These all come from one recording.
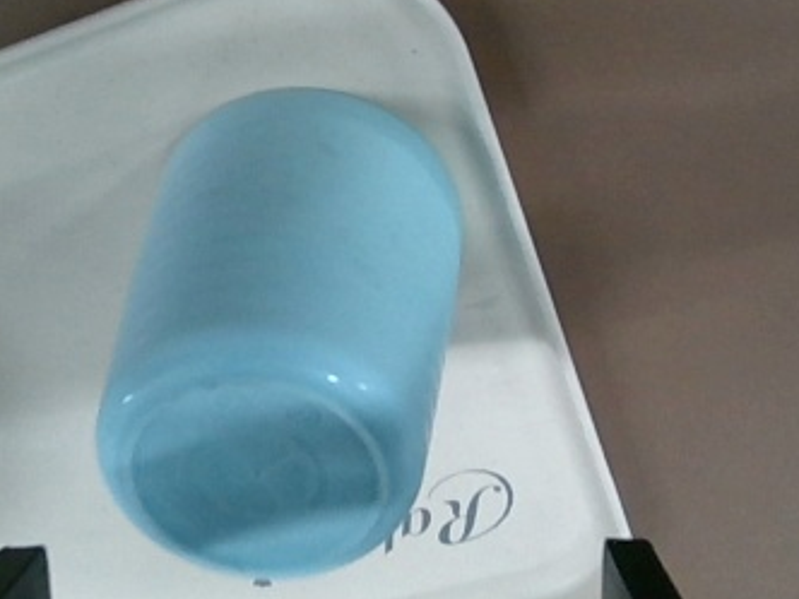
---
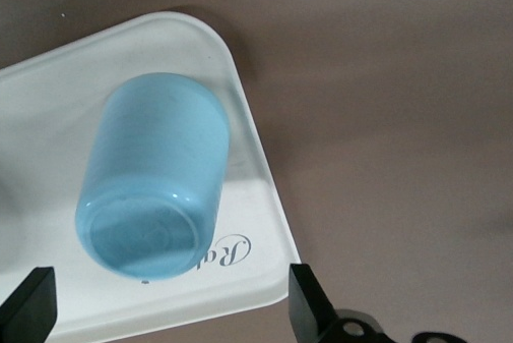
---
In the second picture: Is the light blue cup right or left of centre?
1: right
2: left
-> 2
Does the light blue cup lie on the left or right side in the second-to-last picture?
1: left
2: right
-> 1
